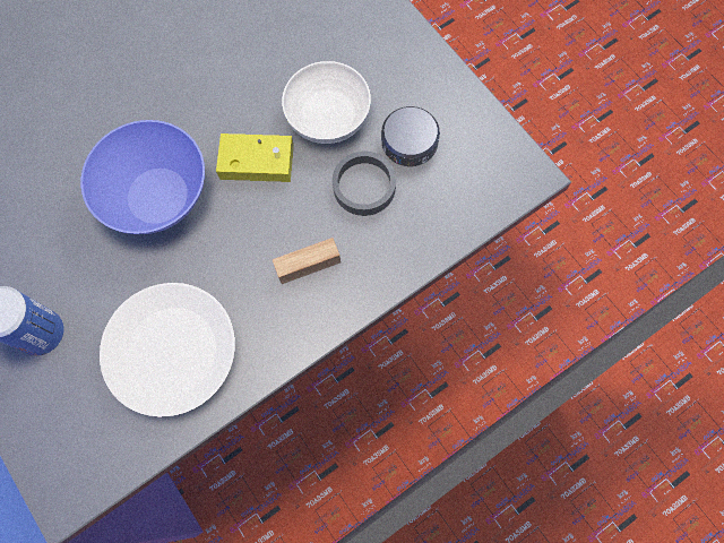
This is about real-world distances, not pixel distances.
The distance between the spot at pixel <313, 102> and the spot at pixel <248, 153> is 0.133 m.
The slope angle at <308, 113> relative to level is 2 deg.
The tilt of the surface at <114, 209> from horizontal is 56 deg.
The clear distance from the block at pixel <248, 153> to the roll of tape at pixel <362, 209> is 0.064 m.
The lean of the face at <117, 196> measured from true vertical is 37 deg.
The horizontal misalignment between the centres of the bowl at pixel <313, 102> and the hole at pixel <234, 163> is 0.162 m.
